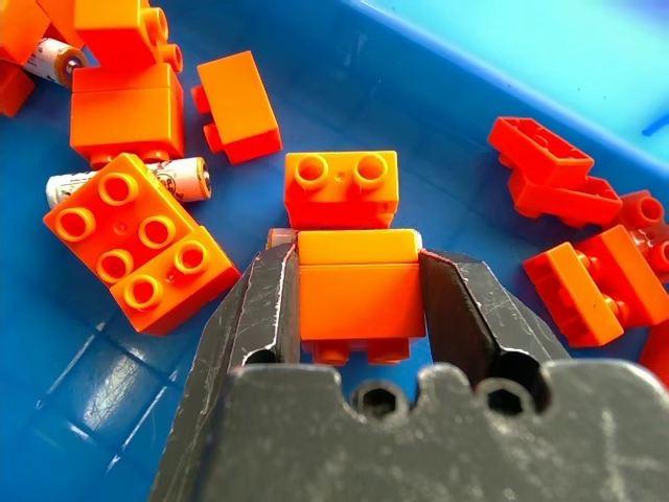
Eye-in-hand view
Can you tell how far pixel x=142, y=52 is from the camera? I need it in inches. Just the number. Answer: 5.1
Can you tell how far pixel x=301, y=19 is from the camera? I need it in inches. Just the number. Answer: 6.4
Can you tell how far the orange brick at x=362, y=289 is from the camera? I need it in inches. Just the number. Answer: 4.0
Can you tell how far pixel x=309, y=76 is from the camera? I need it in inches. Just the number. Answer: 6.2
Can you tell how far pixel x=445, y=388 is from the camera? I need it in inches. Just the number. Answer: 2.0
